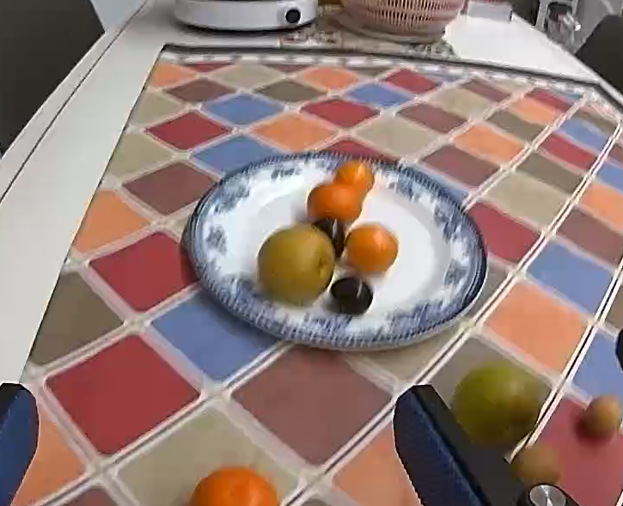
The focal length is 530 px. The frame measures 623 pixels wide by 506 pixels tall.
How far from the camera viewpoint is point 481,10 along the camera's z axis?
1028mm

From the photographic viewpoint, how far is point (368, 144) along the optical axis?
0.520 meters

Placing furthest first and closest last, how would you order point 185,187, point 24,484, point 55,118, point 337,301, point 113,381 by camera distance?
1. point 55,118
2. point 185,187
3. point 337,301
4. point 113,381
5. point 24,484

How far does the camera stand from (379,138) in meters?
0.531

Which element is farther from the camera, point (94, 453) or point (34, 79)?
point (34, 79)

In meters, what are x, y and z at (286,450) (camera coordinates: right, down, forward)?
(-0.010, 0.102, 0.261)

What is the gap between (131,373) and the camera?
0.287 m

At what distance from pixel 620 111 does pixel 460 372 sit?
62.9 cm

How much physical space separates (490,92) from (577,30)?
158.4cm

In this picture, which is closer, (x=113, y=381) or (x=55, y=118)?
(x=113, y=381)

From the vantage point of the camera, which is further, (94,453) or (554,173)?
(554,173)

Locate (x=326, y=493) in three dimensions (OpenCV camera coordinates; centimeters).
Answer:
(1.1, 11.8, 24.4)

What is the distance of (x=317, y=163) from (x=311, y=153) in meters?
0.015

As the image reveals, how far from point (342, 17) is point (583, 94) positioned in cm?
42.0

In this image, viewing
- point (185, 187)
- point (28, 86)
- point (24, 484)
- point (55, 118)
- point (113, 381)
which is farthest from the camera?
point (28, 86)

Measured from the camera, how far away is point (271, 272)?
0.317 m

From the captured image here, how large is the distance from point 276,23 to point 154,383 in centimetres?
63.5

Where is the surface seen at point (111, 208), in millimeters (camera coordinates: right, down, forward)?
(-161, -37, 406)

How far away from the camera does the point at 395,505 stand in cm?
24.2

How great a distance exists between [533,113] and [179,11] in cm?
55.8

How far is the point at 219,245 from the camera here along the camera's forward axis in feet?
1.200

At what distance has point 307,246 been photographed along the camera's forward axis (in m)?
0.318

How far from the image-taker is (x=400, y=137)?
537 mm
